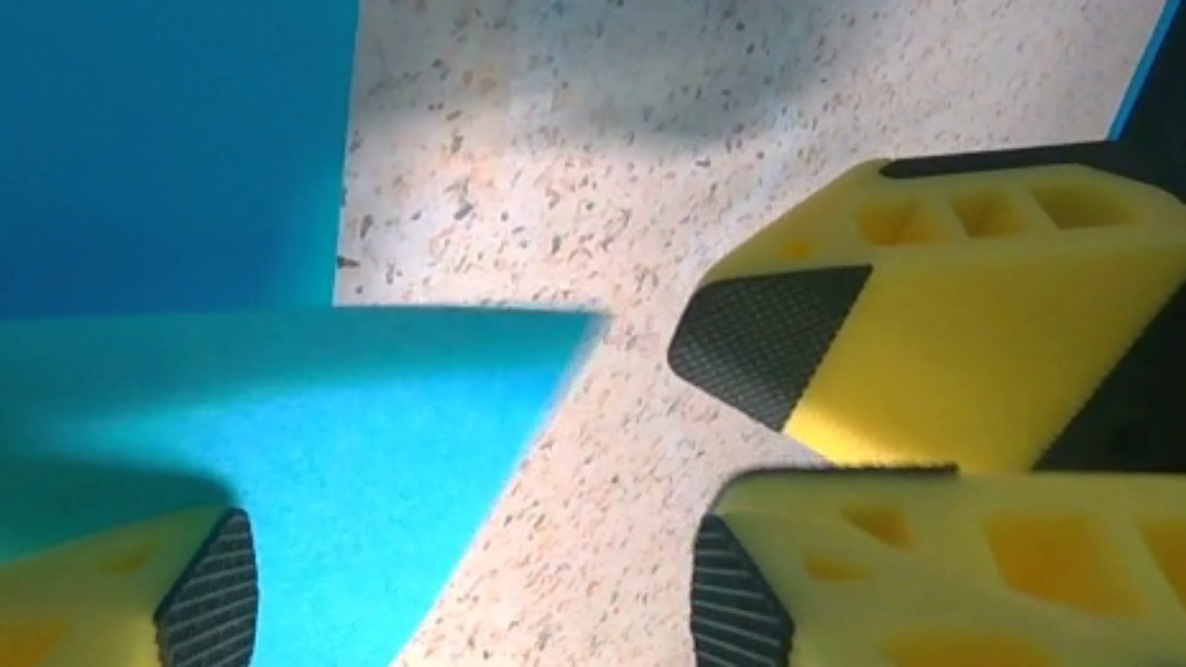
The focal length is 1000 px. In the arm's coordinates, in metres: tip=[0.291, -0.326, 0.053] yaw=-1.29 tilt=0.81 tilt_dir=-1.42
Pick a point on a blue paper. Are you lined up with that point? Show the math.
Blue paper: pixel (366, 433)
Where the gripper would land if lowered vertically: (374, 474)
Error right in the image ~ -0.002 m
Error up in the image ~ 0.008 m
Image right, in the arm's axes = (cos(yaw), sin(yaw)) = (cos(-1.29), sin(-1.29)) = (0.277, -0.961)
Image up, in the arm's axes = (-sin(yaw), cos(yaw)) = (0.961, 0.277)
Move = error right * image right + error up * image up = -0.002 * (0.277, -0.961) + 0.008 * (0.961, 0.277) = (0.007, 0.004) m
New position = tip + move = (0.291, -0.326) + (0.007, 0.004) = (0.298, -0.322) m
Distance to move = sqrt(0.007**2 + 0.004**2) = 0.008 m
Lined up (within 0.02 m)? 0.008 < 0.02, so yes
